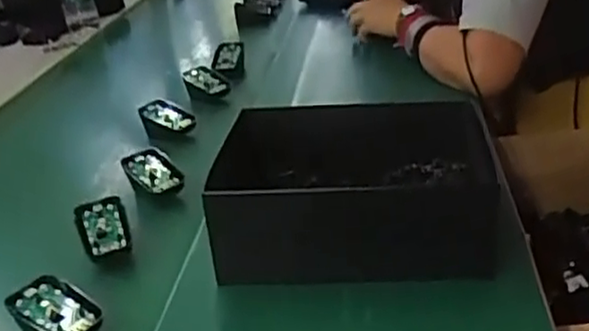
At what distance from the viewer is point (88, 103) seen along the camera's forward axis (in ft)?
4.253

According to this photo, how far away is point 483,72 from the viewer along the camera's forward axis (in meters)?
0.863

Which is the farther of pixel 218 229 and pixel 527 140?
pixel 527 140

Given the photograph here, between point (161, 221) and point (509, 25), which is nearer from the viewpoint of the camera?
point (161, 221)

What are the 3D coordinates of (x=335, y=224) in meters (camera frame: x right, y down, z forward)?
(0.032, 0.046, 0.542)

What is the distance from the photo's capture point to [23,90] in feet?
3.955

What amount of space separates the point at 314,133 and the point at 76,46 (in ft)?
2.318

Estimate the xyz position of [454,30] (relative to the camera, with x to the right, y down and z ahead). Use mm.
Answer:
(216, -182, 929)

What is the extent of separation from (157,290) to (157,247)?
5.0 centimetres

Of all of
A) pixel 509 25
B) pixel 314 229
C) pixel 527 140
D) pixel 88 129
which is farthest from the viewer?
pixel 88 129

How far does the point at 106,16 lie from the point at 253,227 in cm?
94.4

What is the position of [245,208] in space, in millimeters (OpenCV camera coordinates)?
(-37, 34, 539)

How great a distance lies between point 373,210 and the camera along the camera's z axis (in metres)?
0.532

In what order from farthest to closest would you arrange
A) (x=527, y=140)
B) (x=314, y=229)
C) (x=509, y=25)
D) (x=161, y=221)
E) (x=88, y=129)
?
1. (x=88, y=129)
2. (x=527, y=140)
3. (x=509, y=25)
4. (x=161, y=221)
5. (x=314, y=229)

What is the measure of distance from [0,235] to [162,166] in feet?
2.032

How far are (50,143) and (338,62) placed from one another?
1.833ft

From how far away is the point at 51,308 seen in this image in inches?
21.11

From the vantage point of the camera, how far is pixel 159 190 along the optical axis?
0.725 meters

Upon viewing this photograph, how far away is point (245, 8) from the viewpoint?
1327 millimetres

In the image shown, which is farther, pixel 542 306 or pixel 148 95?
pixel 148 95

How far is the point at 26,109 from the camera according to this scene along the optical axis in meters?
1.233

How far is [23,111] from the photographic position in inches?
47.96

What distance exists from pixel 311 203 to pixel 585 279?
1.503 ft
